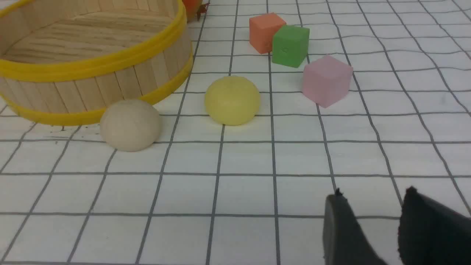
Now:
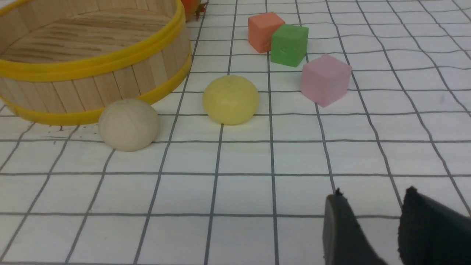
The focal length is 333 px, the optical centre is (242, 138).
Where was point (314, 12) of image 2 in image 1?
[315, 13]
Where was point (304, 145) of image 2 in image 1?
[305, 146]
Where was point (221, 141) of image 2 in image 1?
[223, 141]
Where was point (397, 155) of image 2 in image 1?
[398, 155]
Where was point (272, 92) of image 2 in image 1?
[273, 92]
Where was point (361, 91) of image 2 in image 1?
[362, 92]
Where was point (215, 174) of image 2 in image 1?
[216, 174]
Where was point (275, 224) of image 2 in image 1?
[277, 224]
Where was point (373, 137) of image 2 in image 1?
[374, 138]
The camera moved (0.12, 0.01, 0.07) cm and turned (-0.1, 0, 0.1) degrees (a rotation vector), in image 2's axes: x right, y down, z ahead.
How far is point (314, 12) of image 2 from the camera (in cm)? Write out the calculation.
Match in image 1: (315, 13)
Lens distortion: small
With the camera's turn undone = (315, 13) rotated by (0.1, 0, -0.1) degrees = (315, 12)
Disparity in x = 315 - 314 = 1 px, too small to triangulate
Depth ≈ 50.8 cm
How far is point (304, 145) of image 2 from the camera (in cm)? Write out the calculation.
Match in image 1: (305, 146)
Lens distortion: small
With the camera's turn undone = (305, 146) rotated by (0.1, 0, -0.1) degrees = (305, 145)
Disparity in x = 305 - 304 = 1 px, too small to triangulate
Depth ≈ 30.7 cm
